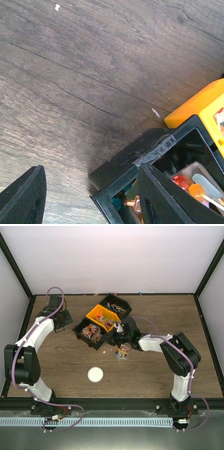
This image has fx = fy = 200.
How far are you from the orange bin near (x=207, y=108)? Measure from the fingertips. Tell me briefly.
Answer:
About 14.4 cm straight-line.
